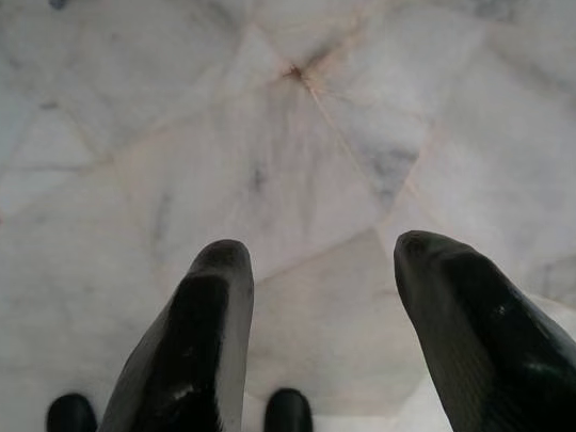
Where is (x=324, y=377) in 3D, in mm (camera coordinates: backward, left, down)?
(-640, -54, 237)

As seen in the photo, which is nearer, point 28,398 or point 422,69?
point 28,398

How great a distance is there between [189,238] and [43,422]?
344 mm

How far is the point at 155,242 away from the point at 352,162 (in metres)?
0.352

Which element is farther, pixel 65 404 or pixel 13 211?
pixel 13 211

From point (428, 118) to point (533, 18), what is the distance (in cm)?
30.9

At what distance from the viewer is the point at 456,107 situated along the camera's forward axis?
760mm

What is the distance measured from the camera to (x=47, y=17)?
0.861 meters

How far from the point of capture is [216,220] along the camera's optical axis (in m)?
0.708

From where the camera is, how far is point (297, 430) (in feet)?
1.923

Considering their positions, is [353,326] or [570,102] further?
[570,102]

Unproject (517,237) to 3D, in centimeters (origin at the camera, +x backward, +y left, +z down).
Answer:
(-68.7, -36.4, 3.4)

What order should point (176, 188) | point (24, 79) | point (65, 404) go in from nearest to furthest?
point (65, 404)
point (176, 188)
point (24, 79)

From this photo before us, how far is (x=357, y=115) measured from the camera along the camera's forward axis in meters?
0.751

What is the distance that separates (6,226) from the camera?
2.428 ft

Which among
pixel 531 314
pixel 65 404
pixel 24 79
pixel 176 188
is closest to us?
pixel 531 314

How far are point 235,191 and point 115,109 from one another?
0.960 ft

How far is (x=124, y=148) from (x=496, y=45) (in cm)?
71.1

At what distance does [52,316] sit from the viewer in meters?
0.682

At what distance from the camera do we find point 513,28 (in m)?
0.807

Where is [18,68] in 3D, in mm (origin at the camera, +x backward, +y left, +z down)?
(-841, 535, -292)

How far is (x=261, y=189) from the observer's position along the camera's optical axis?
72.0 cm

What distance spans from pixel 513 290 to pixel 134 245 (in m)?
0.696
